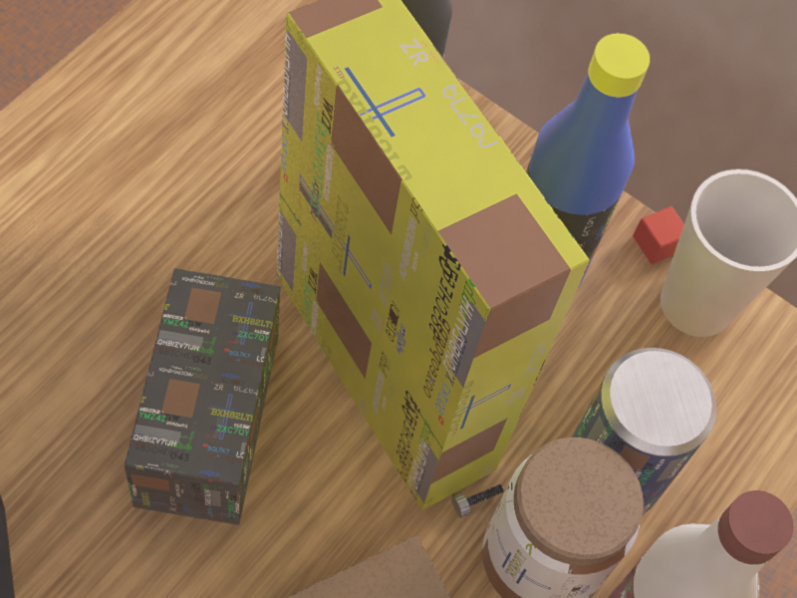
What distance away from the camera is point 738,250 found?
916mm

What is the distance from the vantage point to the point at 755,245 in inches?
35.46

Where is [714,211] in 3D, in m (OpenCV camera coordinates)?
(0.205, -0.056, 0.891)

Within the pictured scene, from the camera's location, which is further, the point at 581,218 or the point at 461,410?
the point at 581,218

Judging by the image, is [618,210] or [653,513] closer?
[653,513]

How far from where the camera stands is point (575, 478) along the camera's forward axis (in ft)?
2.47

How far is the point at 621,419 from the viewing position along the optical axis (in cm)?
76.2

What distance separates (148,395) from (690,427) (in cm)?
30.9

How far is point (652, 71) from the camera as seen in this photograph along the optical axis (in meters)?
1.37

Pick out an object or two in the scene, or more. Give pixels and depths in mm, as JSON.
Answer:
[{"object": "bottle", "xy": [592, 143], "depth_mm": 786}, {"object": "jar", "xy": [563, 521], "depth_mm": 740}]

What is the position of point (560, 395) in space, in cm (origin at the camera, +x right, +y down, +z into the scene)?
(10.6, 6.3, 90.1)

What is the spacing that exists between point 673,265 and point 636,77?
0.19 m

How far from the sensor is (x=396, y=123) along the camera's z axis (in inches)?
25.84

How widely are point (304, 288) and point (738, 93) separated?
616 mm

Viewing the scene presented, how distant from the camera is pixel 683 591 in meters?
0.68

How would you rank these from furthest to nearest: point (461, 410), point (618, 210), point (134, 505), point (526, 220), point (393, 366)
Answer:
1. point (618, 210)
2. point (134, 505)
3. point (393, 366)
4. point (461, 410)
5. point (526, 220)

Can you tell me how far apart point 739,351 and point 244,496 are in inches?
13.67

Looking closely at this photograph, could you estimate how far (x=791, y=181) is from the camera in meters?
1.35
